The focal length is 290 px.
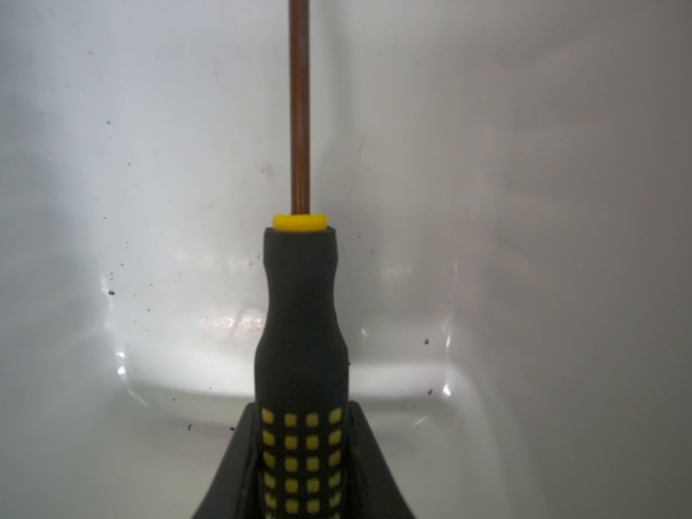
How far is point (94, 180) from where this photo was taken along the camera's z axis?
8.7cm

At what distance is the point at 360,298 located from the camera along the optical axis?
0.109 metres

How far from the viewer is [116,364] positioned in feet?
0.349

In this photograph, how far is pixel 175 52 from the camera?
0.260ft

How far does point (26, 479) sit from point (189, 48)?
5.07 inches

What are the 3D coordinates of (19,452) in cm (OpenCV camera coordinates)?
(-9.6, 5.3, 7.6)

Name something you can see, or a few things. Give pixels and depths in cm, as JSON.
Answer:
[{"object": "screwdriver", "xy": [299, 305], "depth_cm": 7.2}]

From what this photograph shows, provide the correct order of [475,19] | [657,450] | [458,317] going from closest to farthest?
[657,450], [475,19], [458,317]

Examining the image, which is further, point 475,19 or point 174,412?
point 174,412

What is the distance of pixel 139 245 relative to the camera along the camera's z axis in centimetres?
9.5

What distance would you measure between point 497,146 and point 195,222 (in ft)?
0.320

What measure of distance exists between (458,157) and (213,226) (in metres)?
0.082

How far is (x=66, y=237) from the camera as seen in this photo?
8.6 cm

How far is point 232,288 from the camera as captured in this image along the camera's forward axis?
104mm

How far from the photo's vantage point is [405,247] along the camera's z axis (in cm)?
10.3

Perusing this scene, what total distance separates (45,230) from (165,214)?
0.116 ft

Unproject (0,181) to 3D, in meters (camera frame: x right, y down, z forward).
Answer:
(-0.096, -0.020, 0.069)

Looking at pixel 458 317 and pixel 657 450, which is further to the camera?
pixel 458 317
